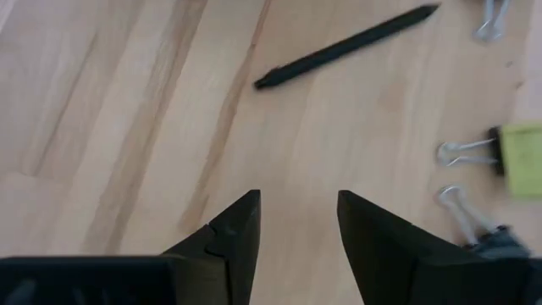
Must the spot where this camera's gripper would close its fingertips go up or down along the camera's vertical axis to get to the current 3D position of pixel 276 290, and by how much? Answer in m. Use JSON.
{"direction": "down", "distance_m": 0.070}

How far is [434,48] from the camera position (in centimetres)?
19.8

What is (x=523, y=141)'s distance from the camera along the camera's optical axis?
0.556 ft

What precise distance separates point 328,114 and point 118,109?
0.150 metres

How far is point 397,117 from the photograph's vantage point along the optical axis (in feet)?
0.629

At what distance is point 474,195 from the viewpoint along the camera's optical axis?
183 mm

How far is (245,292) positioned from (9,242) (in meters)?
0.204

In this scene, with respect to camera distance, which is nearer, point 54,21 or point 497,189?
point 497,189

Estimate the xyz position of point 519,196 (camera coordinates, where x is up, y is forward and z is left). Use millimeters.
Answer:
(-26, 169, -153)

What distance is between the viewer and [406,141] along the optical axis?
0.189m

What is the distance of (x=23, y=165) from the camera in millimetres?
193

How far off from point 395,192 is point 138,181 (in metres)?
0.177

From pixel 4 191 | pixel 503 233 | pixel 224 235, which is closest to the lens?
pixel 224 235

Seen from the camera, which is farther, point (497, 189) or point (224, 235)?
point (497, 189)

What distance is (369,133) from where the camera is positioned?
191 millimetres

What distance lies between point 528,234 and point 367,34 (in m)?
0.171

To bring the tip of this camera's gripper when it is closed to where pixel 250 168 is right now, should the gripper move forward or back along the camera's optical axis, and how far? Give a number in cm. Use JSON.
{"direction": "forward", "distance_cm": 8.0}

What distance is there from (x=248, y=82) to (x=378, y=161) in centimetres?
10.7

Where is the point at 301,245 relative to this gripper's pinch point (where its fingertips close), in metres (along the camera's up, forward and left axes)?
(-0.042, 0.072, -0.008)

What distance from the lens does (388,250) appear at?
0.068m

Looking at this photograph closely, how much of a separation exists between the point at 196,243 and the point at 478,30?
0.796ft

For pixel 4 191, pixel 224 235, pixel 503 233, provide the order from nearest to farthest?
pixel 224 235, pixel 503 233, pixel 4 191

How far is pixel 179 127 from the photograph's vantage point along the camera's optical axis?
194 mm

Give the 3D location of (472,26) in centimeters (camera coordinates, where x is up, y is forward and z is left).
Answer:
(9.4, 20.0, -14.7)

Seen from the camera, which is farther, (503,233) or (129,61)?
(129,61)

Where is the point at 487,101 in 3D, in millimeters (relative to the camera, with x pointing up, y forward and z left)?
(37, 192, -152)

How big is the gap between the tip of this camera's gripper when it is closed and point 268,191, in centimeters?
7.9
